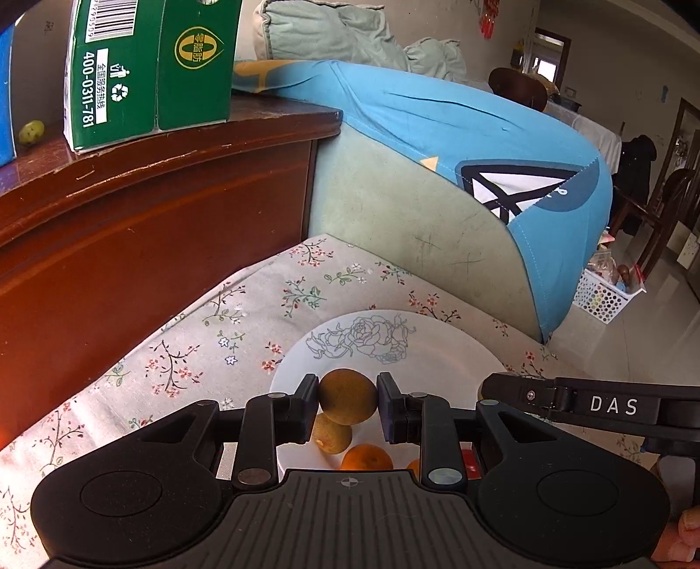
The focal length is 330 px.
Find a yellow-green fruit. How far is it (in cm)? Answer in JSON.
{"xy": [334, 437], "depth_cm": 19.2}
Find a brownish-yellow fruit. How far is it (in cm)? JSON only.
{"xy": [346, 394], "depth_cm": 13.8}
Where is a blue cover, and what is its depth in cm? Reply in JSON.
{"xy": [482, 137], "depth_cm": 25.3}
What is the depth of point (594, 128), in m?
1.467
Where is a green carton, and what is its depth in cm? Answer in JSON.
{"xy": [147, 66], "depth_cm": 12.6}
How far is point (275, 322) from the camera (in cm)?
28.6
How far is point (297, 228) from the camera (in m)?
0.388
